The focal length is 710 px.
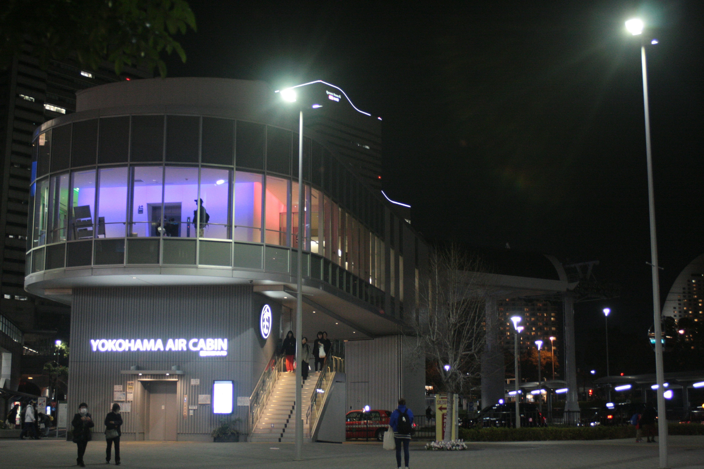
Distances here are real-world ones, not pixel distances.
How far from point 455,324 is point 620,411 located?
1411cm

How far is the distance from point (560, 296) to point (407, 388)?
65.1 feet

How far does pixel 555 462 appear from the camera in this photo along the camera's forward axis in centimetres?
1902

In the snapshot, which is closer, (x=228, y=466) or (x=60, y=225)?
(x=228, y=466)

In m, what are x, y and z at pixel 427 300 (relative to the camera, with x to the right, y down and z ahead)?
(3.96, 3.47, 37.66)

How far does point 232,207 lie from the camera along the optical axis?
90.0ft

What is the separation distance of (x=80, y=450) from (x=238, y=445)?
29.1 ft

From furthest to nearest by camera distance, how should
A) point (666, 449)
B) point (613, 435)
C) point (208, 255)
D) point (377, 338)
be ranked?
point (377, 338), point (613, 435), point (208, 255), point (666, 449)

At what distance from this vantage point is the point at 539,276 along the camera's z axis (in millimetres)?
57719

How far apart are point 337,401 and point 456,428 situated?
19.9ft

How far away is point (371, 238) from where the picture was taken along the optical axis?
40938 millimetres

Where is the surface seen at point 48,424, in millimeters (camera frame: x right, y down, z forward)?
(-16463, 10311, 38750)

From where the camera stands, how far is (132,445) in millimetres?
25844

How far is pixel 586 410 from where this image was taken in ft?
127

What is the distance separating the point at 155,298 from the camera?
28953mm

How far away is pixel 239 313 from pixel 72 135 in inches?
376

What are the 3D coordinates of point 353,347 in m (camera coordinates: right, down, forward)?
(0.14, 7.96, 50.44)

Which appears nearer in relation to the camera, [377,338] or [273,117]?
[273,117]

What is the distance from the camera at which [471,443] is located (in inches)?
1184

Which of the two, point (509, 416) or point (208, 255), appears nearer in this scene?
point (208, 255)

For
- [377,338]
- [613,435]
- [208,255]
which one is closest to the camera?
[208,255]

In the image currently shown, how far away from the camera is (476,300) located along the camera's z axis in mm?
40438

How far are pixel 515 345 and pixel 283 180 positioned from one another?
14.9 m
